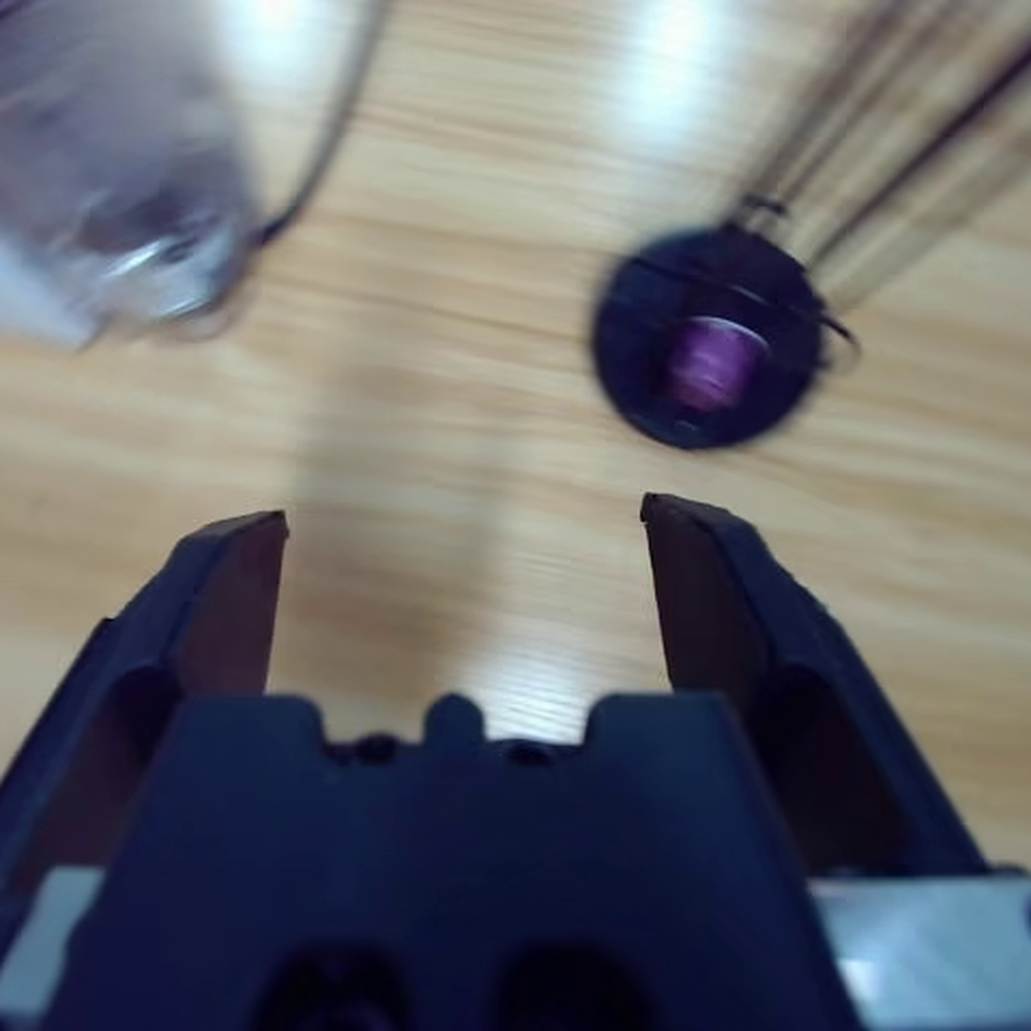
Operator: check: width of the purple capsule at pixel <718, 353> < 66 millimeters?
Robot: Yes
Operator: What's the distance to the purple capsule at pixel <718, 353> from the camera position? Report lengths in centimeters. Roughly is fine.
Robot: Approximately 26 centimeters
